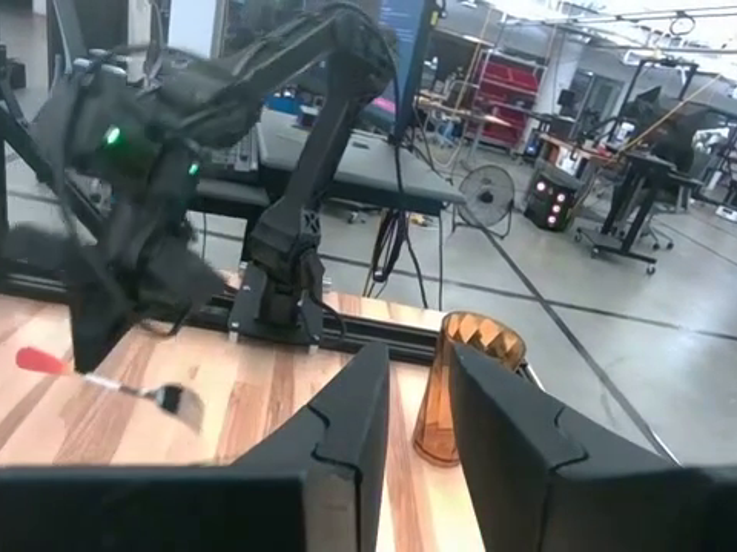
**Find the distance between the point at (710, 330) and the camera. Use cm. Format: JSON**
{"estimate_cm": 344.8}

**Please report the distance between the lens and the red handle @ (36, 361). Use cm. Format: JSON**
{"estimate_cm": 53.2}

**Is the point at (636, 109) located more distant from the camera compared to the point at (112, 336)? Format: JSON**
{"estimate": true}

**From where the camera is, is the point at (558, 381) the more distant one compared to the point at (421, 313)? Format: JSON**
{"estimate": true}

**Tell me how far into the scene the point at (502, 336) sits, measured from the camera. Use cm. Format: JSON**
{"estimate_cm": 50.7}

**i need the depth for the point at (398, 244)
Use cm. Format: JSON**
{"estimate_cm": 152.6}

**what's the real distance the point at (636, 109) to the red handle @ (36, 361)
Use cm. Format: JSON**
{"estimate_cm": 504.5}

